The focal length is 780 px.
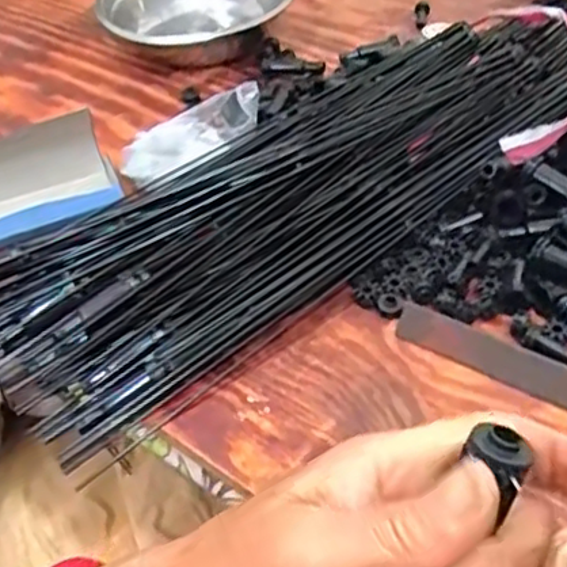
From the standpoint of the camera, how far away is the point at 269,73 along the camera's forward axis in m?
0.82

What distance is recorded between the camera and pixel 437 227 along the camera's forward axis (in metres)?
0.62

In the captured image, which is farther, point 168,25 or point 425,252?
point 168,25

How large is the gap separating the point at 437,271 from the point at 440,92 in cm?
19.1

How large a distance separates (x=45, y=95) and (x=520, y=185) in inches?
21.60

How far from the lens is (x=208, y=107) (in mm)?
679

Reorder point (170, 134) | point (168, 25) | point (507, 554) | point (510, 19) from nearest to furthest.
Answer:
1. point (507, 554)
2. point (170, 134)
3. point (510, 19)
4. point (168, 25)

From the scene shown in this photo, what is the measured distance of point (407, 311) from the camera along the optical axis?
0.57m

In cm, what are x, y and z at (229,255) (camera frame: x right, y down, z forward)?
(-4.1, -2.1, 59.6)

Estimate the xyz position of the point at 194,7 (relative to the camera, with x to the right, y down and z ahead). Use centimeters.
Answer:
(-11.0, -34.3, 95.7)

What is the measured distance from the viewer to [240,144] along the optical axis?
2.249 ft

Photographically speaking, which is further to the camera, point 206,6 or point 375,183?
point 206,6

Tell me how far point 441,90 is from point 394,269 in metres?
0.20

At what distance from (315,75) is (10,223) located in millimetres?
350

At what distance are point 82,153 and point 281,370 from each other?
32.0 cm

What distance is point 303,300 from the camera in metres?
0.59

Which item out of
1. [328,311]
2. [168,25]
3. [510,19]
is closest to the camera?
[328,311]

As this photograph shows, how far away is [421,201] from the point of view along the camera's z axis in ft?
2.08

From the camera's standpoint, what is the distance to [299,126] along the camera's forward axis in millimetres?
681

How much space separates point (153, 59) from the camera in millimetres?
861

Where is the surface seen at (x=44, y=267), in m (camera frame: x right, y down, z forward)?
(-0.187, -0.012, 0.604)

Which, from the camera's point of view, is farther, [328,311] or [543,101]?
[543,101]

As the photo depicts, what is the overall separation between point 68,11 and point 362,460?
3.057 ft
